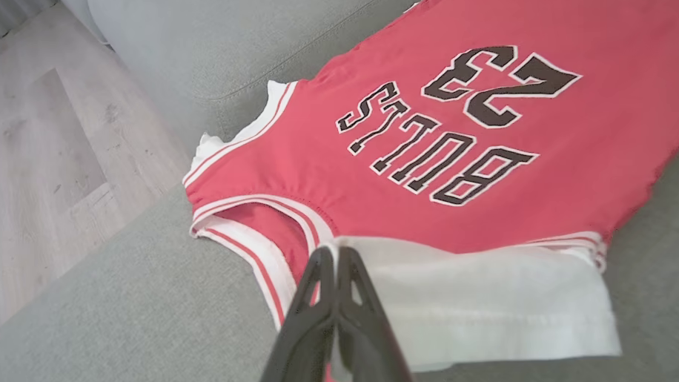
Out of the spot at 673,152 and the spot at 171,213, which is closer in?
spot at 673,152

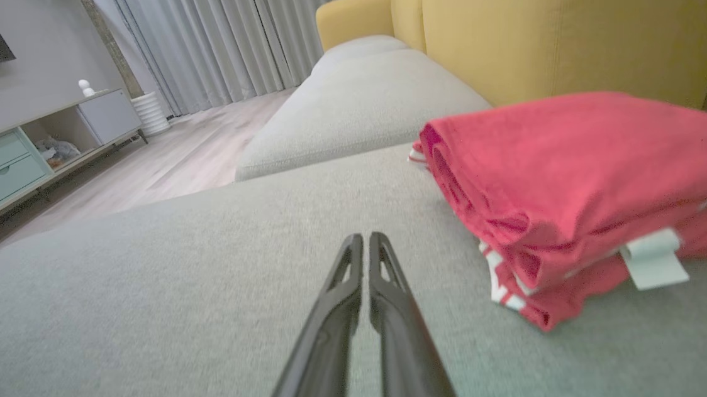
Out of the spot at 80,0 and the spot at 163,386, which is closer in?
spot at 163,386

